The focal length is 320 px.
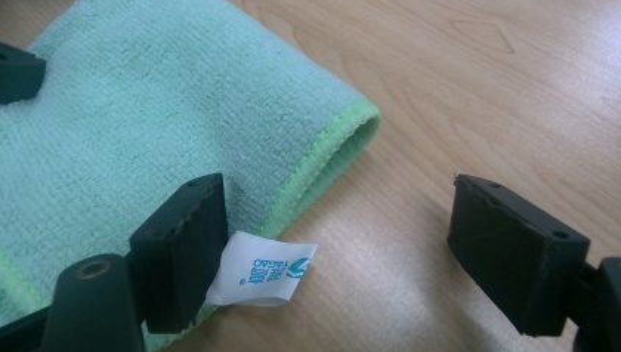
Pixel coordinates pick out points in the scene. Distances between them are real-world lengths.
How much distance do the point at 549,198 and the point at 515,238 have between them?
59mm

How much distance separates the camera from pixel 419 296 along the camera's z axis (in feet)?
0.32

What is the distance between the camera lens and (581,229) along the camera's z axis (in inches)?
4.12

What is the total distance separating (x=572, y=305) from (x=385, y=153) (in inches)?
2.80

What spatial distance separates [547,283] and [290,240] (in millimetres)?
66

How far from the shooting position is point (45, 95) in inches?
4.39

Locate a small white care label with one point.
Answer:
(266, 278)

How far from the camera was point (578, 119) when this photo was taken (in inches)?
4.86

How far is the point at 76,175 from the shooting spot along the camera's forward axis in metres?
0.09

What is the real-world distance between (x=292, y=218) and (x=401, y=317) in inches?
1.75

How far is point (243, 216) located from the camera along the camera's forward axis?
0.09 meters

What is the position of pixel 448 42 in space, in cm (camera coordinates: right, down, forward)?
(6.2, -6.0, 14.4)

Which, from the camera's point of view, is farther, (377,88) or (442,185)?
(377,88)

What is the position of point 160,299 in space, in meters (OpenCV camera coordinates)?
(-0.031, 0.025, 0.065)

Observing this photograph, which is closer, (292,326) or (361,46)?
(292,326)

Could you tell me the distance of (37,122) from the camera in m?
0.10

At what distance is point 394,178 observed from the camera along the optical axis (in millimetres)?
115

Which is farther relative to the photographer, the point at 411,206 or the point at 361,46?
the point at 361,46
